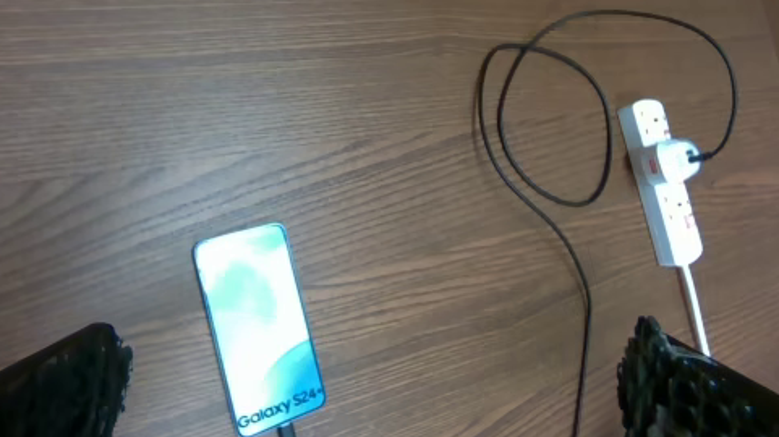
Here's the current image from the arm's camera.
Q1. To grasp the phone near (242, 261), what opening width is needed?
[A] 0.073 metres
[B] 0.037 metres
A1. A

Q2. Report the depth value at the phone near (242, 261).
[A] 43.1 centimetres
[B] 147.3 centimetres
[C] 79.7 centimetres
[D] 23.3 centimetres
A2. A

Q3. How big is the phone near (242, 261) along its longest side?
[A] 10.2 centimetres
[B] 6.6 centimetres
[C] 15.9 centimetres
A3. C

